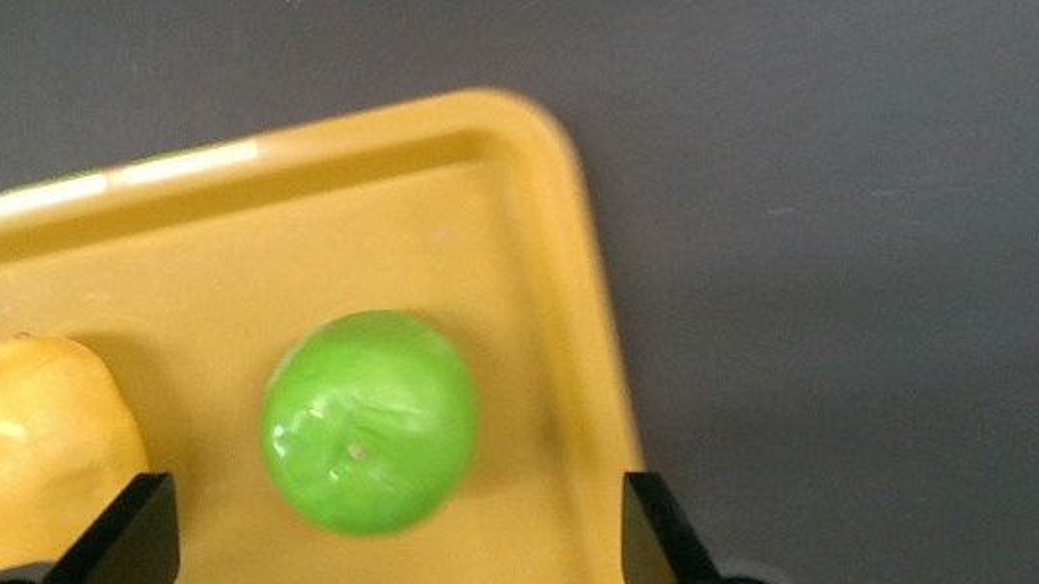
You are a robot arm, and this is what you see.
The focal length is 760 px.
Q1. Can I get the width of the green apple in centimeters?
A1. 6.8 cm

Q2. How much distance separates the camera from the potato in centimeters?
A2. 23.7 cm

